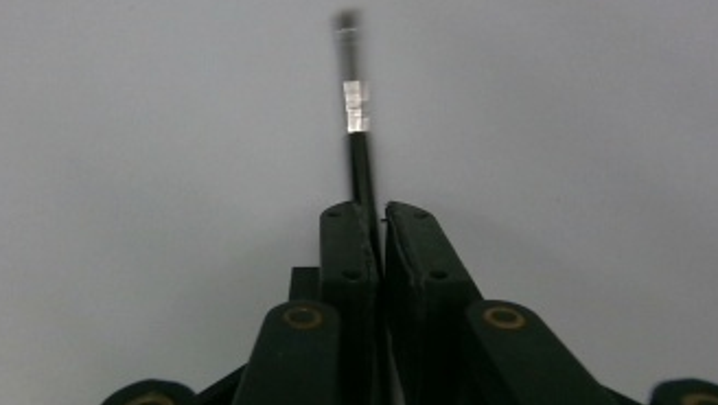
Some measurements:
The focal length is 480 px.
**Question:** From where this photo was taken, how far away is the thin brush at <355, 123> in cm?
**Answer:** 12.1 cm

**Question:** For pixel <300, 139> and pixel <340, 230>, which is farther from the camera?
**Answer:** Pixel <300, 139>

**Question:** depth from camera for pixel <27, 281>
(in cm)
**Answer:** 11.0 cm

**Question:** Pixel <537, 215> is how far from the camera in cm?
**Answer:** 11.6 cm

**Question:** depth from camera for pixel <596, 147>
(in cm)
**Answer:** 12.1 cm

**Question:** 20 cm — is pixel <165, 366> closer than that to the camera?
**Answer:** Yes

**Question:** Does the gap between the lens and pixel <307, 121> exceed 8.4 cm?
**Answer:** Yes

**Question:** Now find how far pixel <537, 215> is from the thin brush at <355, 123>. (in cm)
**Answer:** 5.0 cm

